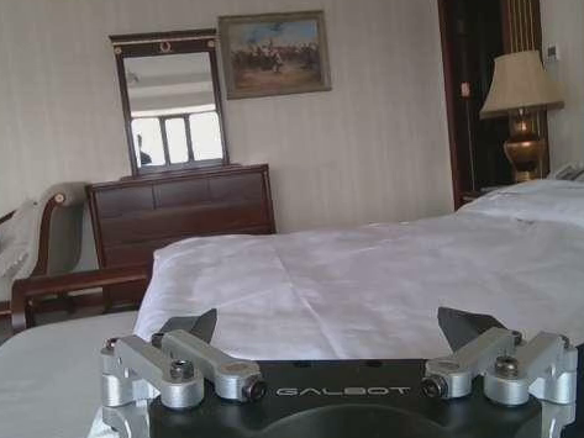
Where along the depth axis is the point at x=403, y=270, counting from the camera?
The point at x=403, y=270 sits about 1.03 m away.
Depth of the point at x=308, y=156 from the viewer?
Somewhere near 3.78 m.
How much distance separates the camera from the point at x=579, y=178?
Estimated at 2.31 m.
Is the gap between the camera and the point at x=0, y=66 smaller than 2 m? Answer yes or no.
No.
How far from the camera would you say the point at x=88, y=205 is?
About 3.30 m from the camera.
